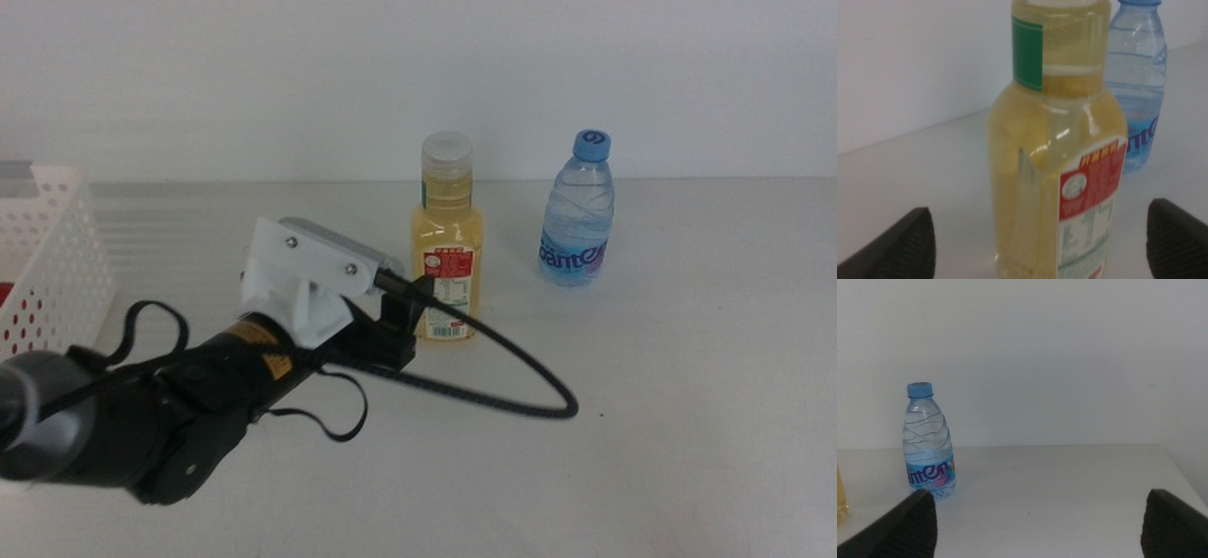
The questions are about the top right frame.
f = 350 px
Distance of the juice bottle located at (1054, 171) from the lens? In cm, please. Number only.
17
The spot at pixel (1061, 61) is less than 40 centimetres from camera, true?
yes
Work out how far the spot at pixel (855, 104) is from the camera's viewpoint. In cm, please. Number only.
35
What's the distance from my viewpoint to the spot at pixel (1017, 16)? In cm, please. Number only.
19
Of the spot at pixel (1038, 193) and the spot at pixel (932, 60), which is a longer way from the camera?
spot at pixel (932, 60)
From this vantage point, how far off is the spot at pixel (956, 100)? In cm, please. Number only.
41
Guess how far the spot at pixel (1173, 58) is from the lens. In cm, please. Number only.
61
